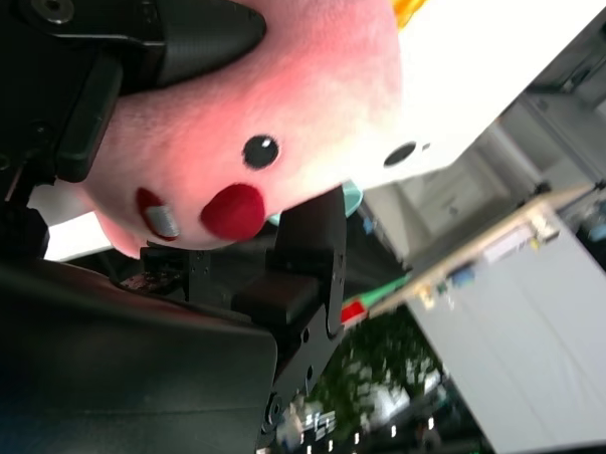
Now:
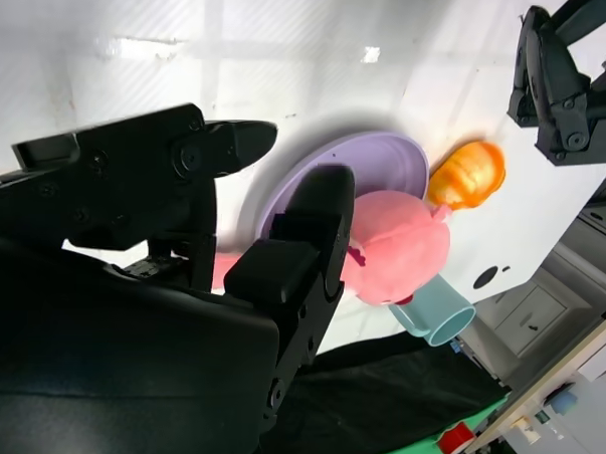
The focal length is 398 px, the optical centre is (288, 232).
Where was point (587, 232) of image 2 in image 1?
[527, 123]
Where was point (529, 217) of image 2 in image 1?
[464, 81]
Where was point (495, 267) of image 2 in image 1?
[413, 143]
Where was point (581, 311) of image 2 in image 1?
[500, 199]
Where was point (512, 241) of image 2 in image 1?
[438, 112]
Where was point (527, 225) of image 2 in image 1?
[460, 92]
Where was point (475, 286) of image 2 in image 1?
[387, 164]
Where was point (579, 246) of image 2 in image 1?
[517, 134]
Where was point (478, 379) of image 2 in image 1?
[382, 259]
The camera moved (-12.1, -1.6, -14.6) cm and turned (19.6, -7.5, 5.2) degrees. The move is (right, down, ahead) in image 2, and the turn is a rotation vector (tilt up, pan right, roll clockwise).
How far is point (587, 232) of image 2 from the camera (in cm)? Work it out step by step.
Same point in image 1: (527, 123)
Lens distortion: small
With the camera's turn undone = (527, 123) rotated by (-19.6, 7.5, -5.2) degrees = (586, 234)
Disparity in y = 234 − 232 = 2 px, too small to triangulate
Depth by eye ≈ 228.5 cm
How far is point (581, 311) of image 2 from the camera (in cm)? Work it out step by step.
Same point in image 1: (500, 199)
Lens distortion: small
With the camera's turn undone = (500, 199) rotated by (-19.6, 7.5, -5.2) degrees = (581, 316)
Disparity in y = 316 − 311 = 5 px, too small to triangulate
Depth by eye ≈ 187.5 cm
